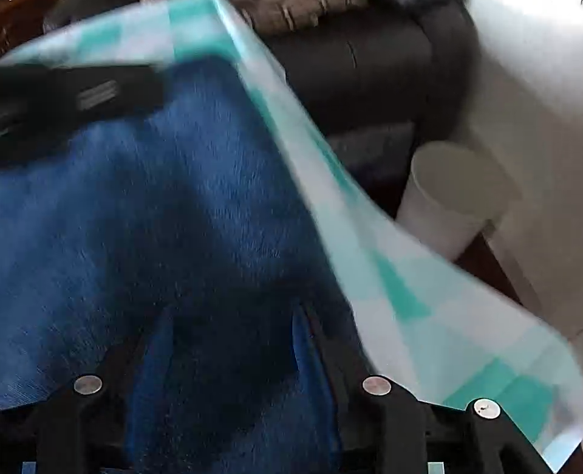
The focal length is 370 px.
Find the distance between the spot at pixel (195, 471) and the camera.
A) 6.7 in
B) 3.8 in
B)
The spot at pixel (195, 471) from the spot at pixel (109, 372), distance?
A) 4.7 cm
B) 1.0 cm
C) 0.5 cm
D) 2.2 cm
A)
